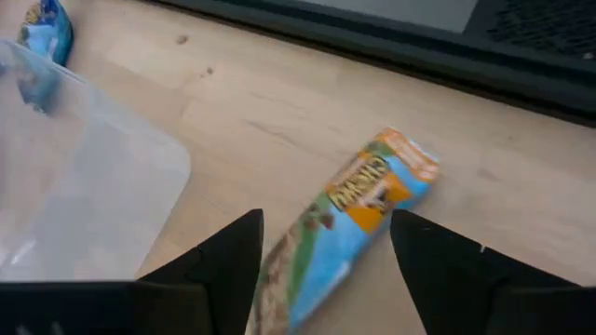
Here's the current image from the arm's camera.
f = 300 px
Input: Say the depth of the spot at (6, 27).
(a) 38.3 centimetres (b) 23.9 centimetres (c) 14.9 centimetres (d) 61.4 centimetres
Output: (a) 38.3 centimetres
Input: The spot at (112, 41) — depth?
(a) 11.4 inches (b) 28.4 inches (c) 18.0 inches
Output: (a) 11.4 inches
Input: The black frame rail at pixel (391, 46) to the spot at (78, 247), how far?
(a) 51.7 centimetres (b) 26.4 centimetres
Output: (b) 26.4 centimetres
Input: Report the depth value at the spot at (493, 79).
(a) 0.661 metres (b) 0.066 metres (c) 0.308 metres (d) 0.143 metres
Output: (d) 0.143 metres
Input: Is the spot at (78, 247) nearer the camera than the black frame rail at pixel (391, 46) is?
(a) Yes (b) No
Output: (b) No
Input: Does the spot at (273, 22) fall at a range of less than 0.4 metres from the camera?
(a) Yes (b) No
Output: (a) Yes
